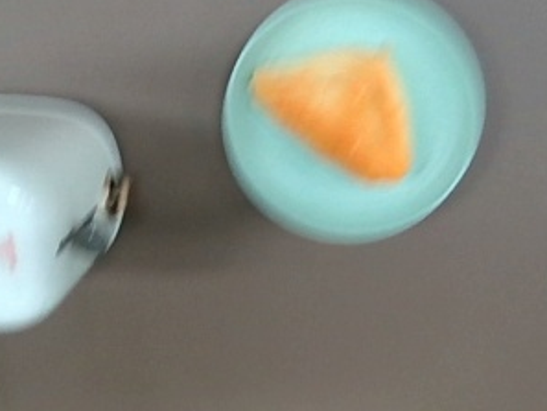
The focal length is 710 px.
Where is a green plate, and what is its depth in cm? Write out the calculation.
Position in the image: (301, 190)
Endpoints: (258, 206), (448, 16)
Size in pixels = sqrt((448 - 258)^2 + (206 - 16)^2) = 269 px
True size: about 20.9 cm
Depth = focal length * true size / size in pixels = 710 * 20.9 / 269 = 55.2 cm
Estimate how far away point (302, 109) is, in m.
0.53
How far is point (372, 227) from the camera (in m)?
0.59
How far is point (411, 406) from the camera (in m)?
0.68
